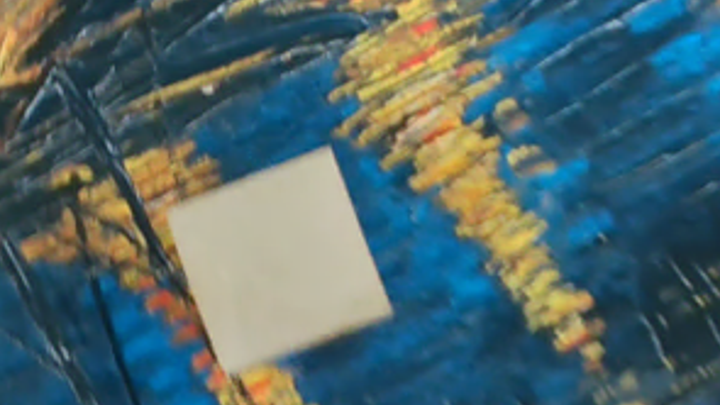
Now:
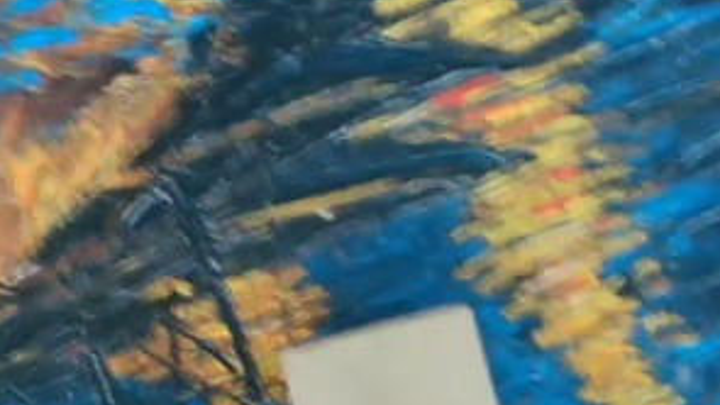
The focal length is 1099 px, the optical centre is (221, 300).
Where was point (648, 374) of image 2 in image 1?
[513, 204]
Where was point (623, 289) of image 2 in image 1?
[485, 128]
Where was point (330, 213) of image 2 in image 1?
[211, 87]
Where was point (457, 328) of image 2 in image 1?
[320, 171]
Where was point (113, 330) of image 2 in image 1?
[22, 218]
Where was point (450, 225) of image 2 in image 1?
[326, 88]
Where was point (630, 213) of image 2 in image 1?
[486, 57]
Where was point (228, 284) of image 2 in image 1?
[125, 164]
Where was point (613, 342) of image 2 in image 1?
[480, 178]
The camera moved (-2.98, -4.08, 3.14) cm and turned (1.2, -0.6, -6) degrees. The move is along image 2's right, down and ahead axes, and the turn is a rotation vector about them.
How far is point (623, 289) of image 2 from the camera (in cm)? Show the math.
In image 1: (485, 128)
Lens distortion: small
Without the rotation = (485, 128) rotated by (-1.2, 0.6, 6) degrees = (512, 180)
Shift in x = 512 - 623 = -111 px
Pixels from centre = 512 - 221 = 291 px
Depth = (focal length × move right - pixels from centre × move ahead) / shift = (1099 × (-2.98) - 291 × 3.14) / (-111) = (-3275.02 - 913.74) / (-111) = -4188.76 / (-111) = 37.7 cm
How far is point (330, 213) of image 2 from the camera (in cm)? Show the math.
In image 1: (211, 87)
Lens distortion: small
Without the rotation = (211, 87) rotated by (-1.2, 0.6, 6) degrees = (244, 111)
Shift in y = 111 - 213 = -102 px
Pixels from centre = 111 - 300 = -189 px
Depth = (focal length × move down - pixels from centre × move ahead) / shift = (1099 × (-4.08) - (-189) × 3.14) / (-102) = (-4483.92 - (-593.46)) / (-102) = -3890.46 / (-102) = 38.1 cm
